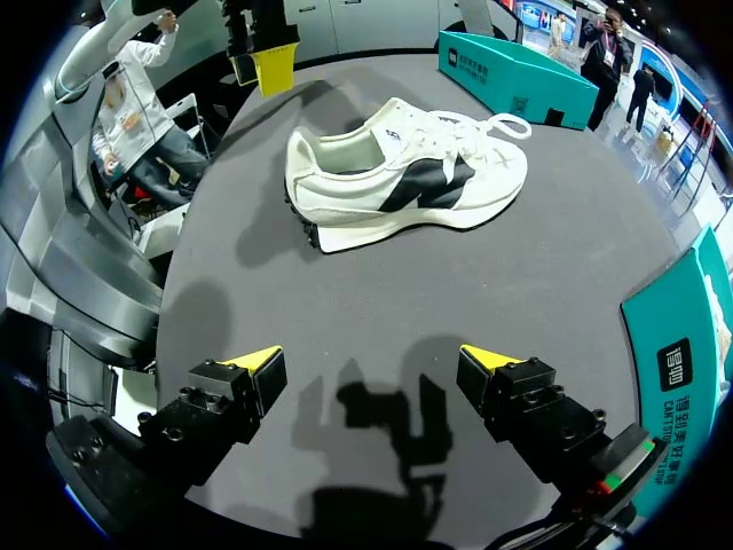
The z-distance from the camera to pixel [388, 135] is 20.0 cm.
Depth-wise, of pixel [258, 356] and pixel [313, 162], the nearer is pixel [258, 356].
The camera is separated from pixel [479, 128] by 20.3 cm.
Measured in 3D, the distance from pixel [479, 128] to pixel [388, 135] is 9.8 cm.
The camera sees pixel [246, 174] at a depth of 36.1 cm.
